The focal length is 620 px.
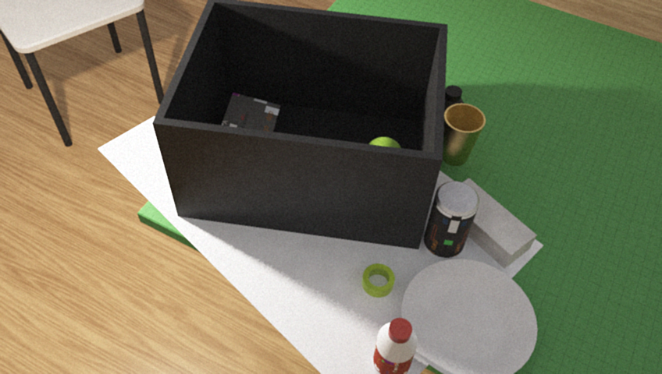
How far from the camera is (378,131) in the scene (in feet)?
3.797

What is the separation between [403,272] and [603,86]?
2.072 feet

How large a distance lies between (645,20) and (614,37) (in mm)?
69

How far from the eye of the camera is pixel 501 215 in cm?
99.6

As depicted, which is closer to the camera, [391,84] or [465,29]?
[391,84]

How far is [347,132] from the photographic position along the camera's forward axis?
1.153m

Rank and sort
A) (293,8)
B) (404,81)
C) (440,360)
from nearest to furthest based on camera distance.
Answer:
(440,360)
(293,8)
(404,81)

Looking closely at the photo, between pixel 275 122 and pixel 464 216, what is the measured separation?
396 millimetres

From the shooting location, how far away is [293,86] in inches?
45.32

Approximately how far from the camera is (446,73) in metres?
1.272

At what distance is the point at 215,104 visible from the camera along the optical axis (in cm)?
111.8

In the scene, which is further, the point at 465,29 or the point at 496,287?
the point at 465,29

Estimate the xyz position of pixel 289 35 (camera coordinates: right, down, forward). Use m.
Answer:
(-0.072, -0.261, 1.062)

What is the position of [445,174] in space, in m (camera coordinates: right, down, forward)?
(0.203, -0.022, 1.100)

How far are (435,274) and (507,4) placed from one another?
0.775 m

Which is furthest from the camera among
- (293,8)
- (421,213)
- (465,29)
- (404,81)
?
(465,29)

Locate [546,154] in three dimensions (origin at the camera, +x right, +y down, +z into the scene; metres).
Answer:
(0.398, -0.060, 1.141)

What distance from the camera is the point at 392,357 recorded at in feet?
2.618

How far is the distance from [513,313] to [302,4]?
2.227 m

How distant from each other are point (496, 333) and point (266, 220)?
39.3 centimetres

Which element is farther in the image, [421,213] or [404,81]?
[404,81]

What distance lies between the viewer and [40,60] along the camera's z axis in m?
2.552

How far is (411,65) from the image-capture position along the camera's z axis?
1075 millimetres
